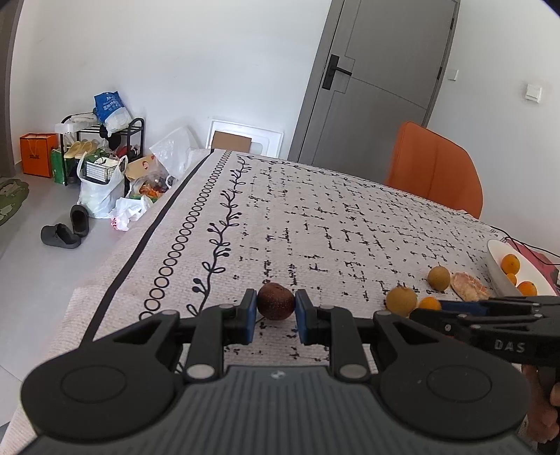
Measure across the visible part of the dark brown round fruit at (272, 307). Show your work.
Physical span ≈ 2.1 cm
Edges: (266, 318), (284, 287)
Span in pixels = √((284 − 266)² + (318 − 287)²) = 36 px
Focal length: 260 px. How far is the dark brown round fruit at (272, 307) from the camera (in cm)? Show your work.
Distance from the camera = focal length × physical span ÷ span in pixels = 260 × 2.1 ÷ 36 = 15.2 cm
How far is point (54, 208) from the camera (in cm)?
122.6
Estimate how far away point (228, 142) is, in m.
1.544
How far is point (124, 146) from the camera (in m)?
1.422
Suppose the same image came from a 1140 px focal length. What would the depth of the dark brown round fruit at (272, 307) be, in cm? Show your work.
Distance from the camera = focal length × physical span ÷ span in pixels = 1140 × 2.1 ÷ 36 = 66.5 cm
